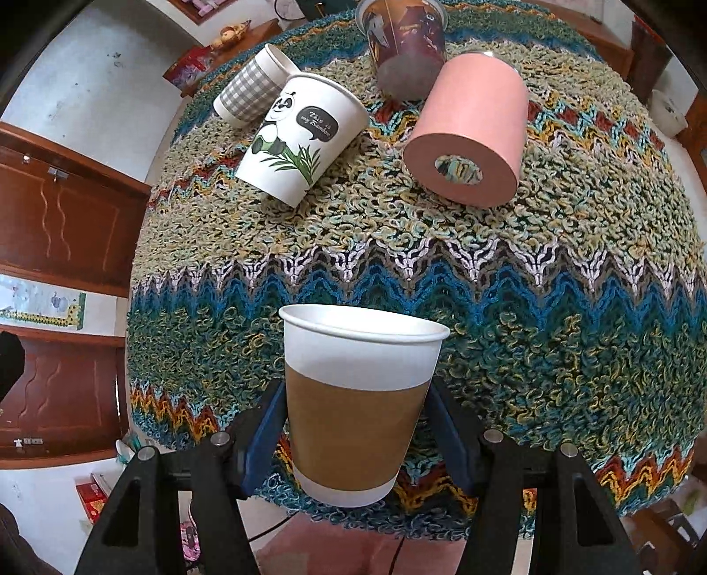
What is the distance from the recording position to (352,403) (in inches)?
3.46

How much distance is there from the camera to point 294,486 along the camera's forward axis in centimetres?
17.5

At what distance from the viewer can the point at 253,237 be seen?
0.208m

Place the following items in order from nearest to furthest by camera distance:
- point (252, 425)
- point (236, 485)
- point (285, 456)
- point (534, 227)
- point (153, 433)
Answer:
1. point (236, 485)
2. point (252, 425)
3. point (534, 227)
4. point (285, 456)
5. point (153, 433)

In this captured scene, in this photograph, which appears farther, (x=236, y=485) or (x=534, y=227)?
(x=534, y=227)

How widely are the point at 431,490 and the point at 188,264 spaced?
0.953 ft

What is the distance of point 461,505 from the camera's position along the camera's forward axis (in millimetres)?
134

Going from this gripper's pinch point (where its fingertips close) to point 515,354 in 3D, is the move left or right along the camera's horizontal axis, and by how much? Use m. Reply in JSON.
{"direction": "right", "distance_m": 0.089}

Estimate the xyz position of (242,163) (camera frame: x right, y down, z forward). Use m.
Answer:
(-0.077, -0.099, 0.151)

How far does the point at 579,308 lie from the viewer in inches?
4.92

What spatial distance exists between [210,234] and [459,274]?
0.226 m

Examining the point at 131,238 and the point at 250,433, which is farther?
the point at 131,238

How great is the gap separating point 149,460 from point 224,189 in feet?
0.849

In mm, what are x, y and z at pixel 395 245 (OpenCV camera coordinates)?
(24, -42, 168)

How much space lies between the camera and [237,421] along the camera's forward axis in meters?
0.084

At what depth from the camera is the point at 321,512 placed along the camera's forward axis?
164mm

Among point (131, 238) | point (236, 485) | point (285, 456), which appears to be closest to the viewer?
point (236, 485)

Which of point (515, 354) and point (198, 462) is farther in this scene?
point (515, 354)

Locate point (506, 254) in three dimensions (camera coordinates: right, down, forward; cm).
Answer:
(8.9, -3.5, 14.4)

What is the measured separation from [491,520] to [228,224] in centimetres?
26.9

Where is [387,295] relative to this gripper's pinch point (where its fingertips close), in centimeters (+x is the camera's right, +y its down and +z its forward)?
(1.7, -4.7, 3.8)

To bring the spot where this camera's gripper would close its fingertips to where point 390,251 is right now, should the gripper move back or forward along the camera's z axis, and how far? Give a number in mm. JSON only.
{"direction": "forward", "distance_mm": 41}

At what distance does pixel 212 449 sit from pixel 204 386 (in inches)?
6.90

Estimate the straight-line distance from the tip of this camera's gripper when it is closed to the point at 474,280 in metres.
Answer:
0.090

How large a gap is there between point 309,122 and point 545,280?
17.3 centimetres

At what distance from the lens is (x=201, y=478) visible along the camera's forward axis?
0.180 feet

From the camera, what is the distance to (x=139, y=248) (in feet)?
0.968
